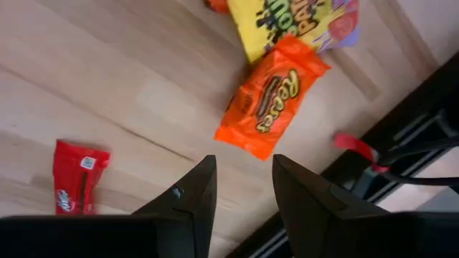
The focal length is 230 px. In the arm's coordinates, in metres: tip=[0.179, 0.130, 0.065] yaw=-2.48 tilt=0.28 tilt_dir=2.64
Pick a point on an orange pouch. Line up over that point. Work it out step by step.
Orange pouch: pixel (265, 103)
Spot straight below the gripper: (232, 100)
Offset right in the picture ≈ 0.023 m
Offset up in the picture ≈ -0.001 m
Picture right, in the arm's axes = (cos(yaw), sin(yaw)) = (cos(-2.48), sin(-2.48)) = (-0.789, -0.614)
Picture up, in the arm's axes = (-sin(yaw), cos(yaw)) = (0.614, -0.789)
Move = offset right · picture right + offset up · picture up = 0.023 · (-0.789, -0.614) + (-0.001) · (0.614, -0.789) = (-0.019, -0.013) m
New position = tip + move = (0.179, 0.130) + (-0.019, -0.013) = (0.160, 0.117) m
Length of the move = √((-0.019)² + (-0.013)²) = 0.023 m
Lined up before moving (within 0.02 m)? 0.023 ≥ 0.02, so no
